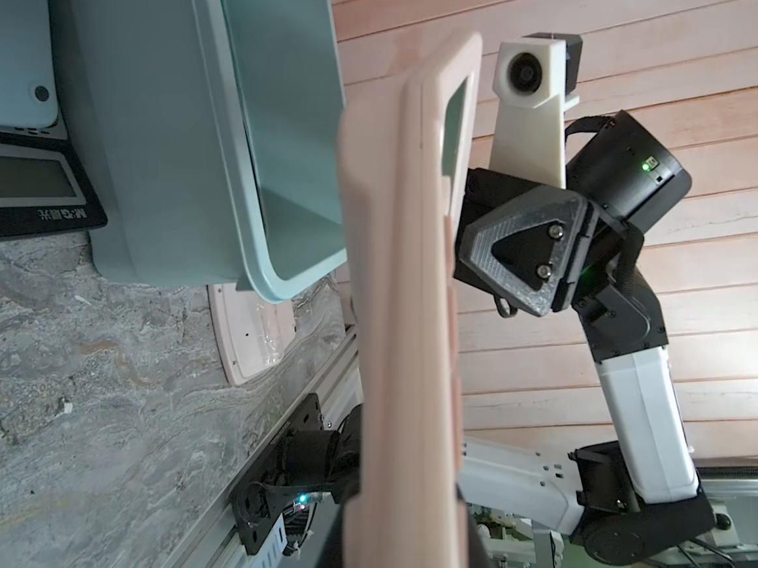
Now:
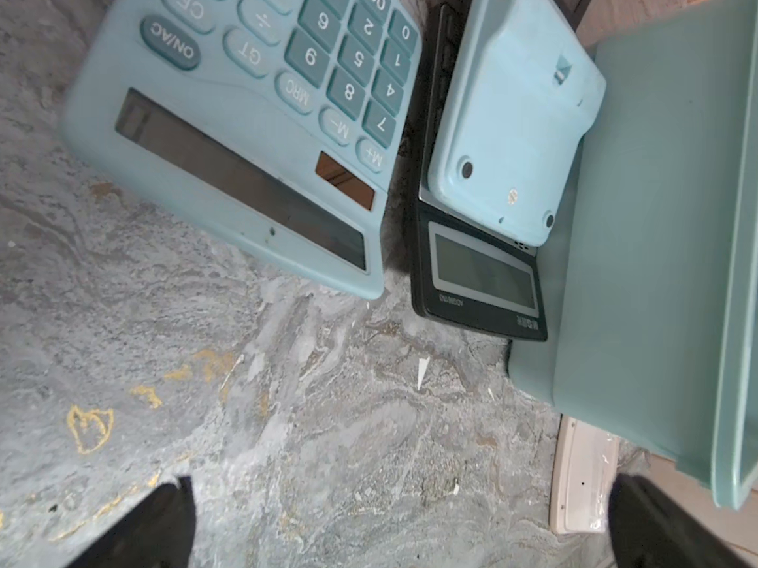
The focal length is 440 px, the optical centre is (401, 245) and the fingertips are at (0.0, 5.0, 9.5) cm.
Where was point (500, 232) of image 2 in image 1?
out of view
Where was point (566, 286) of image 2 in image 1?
[109, 163]
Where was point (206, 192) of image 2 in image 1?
out of view
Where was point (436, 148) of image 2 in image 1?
out of view
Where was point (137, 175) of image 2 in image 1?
out of view
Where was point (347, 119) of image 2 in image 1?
out of view
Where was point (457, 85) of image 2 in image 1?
out of view
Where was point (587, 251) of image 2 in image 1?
[116, 120]
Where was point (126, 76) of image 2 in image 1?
out of view
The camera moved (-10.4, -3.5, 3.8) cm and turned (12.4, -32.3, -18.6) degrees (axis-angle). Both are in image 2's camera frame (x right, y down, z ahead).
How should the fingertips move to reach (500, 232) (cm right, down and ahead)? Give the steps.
Match in image 1: out of view, so can't triangulate
Estimated depth ≈ 25.6 cm
Right of the camera = (x - centre x) × depth / focal length = (500 - 401) × 25.6 / 440 = 5.8 cm
Down from the camera = (y - centre y) × depth / focal length = (232 - 245) × 25.6 / 440 = -0.8 cm
Offset = (right, down, depth) - fingertips = (5.8, -0.8, 25.6) - (0.0, 5.0, 9.5) = (5.8, -5.8, 16.1) cm
Would the fingertips close on that exact spot? no
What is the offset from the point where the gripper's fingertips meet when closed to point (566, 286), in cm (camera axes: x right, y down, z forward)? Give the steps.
Match in image 1: (109, 163)
Lens distortion: small
With the camera's turn undone = (109, 163) rotated by (-12.4, 32.3, 18.6) degrees = (410, 229)
Disparity in x = 410 - 566 = -156 px
Pixels from centre = 410 - 401 = 9 px
Depth = (focal length × move right - pixels from centre × move ahead) / disparity = (440 × (-10.4) - 9 × 3.8) / (-156) = (-4576 - 34.2) / (-156) = -4610.2 / (-156) = 29.6 cm
Right of the camera ≈ 11.2 cm
Down from the camera ≈ 2.6 cm
Offset = (right, down, depth) - fingertips = (11.2, 2.6, 29.6) - (0.0, 5.0, 9.5) = (11.2, -2.4, 20.1) cm
Would the fingertips close on that exact spot? no
